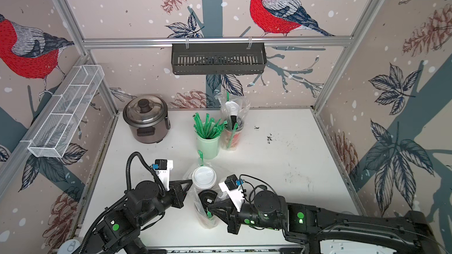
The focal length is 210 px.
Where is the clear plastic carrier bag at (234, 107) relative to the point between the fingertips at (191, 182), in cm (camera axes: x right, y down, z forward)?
18.4, -27.5, 28.6
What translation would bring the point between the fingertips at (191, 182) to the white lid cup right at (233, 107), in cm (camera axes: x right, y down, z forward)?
17.9, -27.9, 29.0
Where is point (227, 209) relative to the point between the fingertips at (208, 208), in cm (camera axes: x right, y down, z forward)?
5.1, -1.8, -5.5
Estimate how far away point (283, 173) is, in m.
0.967
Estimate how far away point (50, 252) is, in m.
0.772
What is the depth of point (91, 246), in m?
0.484
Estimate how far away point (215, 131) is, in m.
0.884
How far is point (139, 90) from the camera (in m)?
1.182
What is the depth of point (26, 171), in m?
0.679
